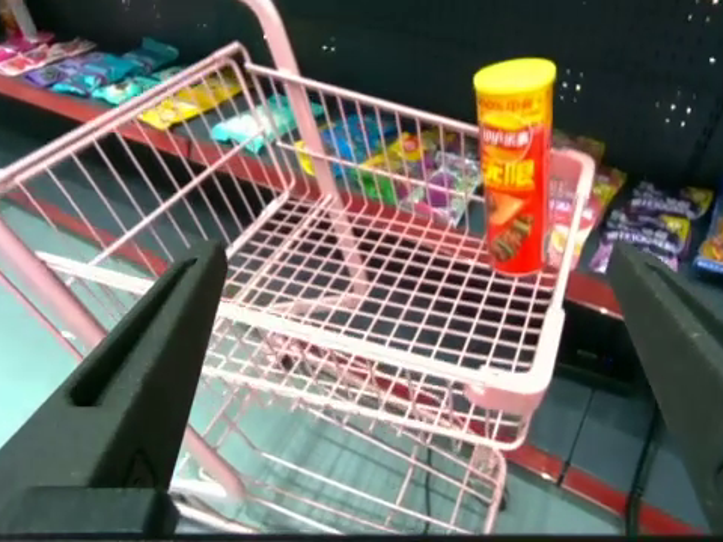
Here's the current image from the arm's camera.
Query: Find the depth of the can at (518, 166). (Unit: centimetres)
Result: 44.8 centimeters.
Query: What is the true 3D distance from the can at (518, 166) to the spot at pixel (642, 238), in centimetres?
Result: 35.0 centimeters.
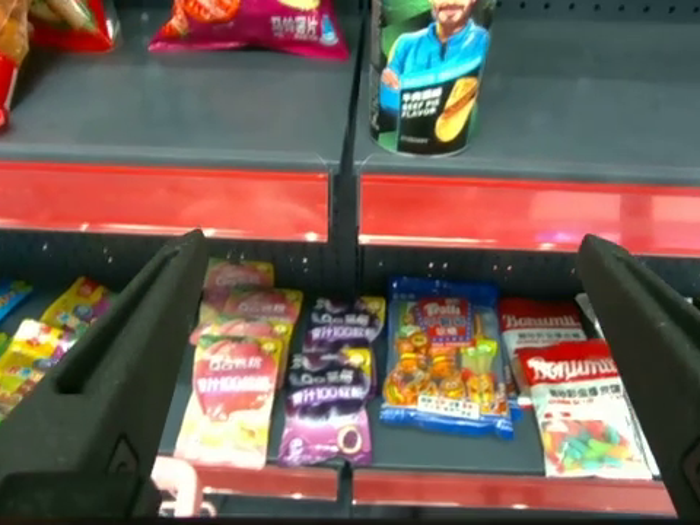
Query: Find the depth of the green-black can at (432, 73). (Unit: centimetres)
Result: 24.6 centimeters.
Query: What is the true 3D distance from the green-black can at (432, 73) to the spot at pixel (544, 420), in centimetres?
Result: 48.2 centimeters.
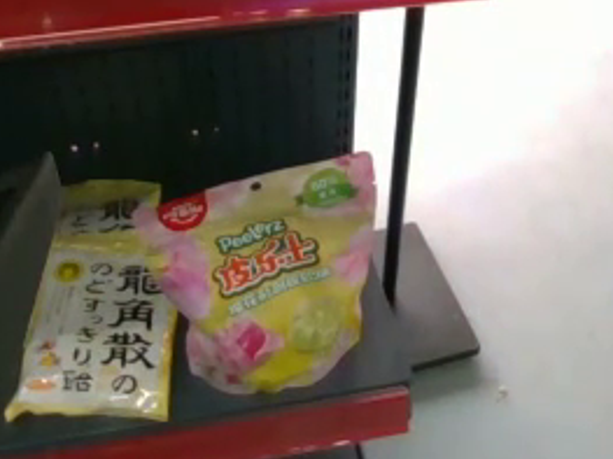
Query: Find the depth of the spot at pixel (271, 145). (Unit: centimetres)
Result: 82.9 centimeters.
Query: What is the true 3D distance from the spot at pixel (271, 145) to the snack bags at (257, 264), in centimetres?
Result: 28.1 centimeters.
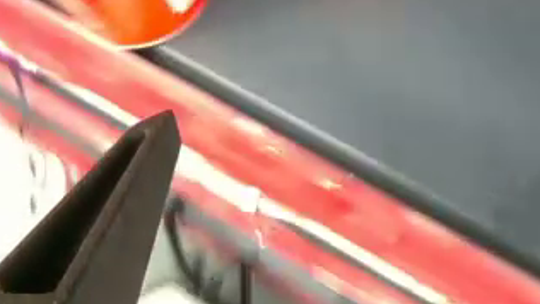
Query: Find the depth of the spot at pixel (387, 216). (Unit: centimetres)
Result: 22.7 centimeters.
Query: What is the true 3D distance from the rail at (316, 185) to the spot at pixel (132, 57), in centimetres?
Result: 10.7 centimeters.
